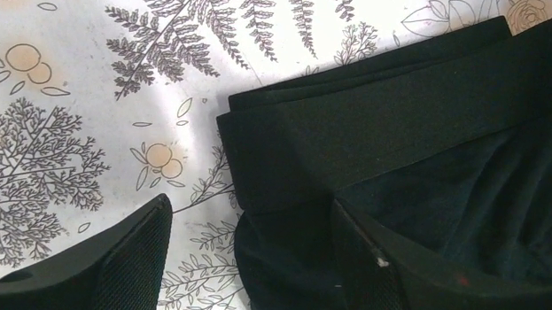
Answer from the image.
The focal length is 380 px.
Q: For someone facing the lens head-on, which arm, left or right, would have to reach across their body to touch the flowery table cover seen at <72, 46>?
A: left
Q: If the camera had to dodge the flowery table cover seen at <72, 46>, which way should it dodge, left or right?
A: right
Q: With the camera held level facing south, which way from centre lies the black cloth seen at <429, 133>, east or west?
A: west
